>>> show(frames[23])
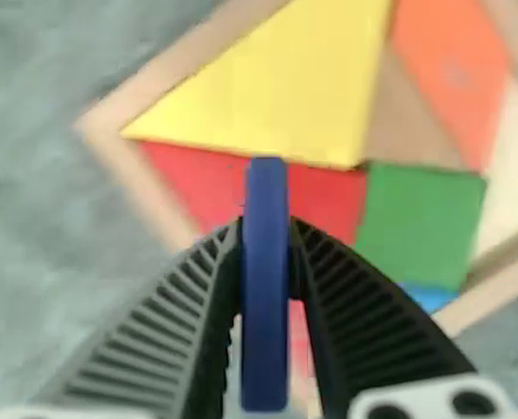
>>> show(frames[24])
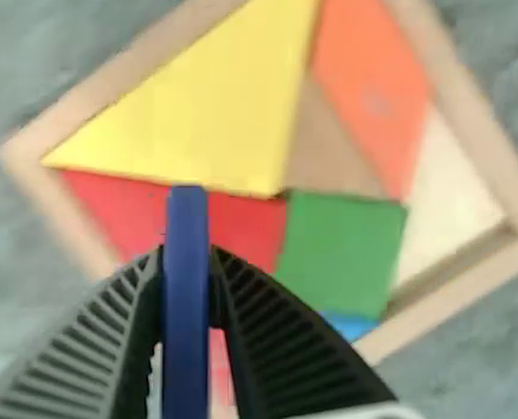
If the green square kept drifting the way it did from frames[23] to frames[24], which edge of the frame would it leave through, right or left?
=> Left.
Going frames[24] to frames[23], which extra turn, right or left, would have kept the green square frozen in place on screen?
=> Right.
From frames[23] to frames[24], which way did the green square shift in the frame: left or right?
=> Left.
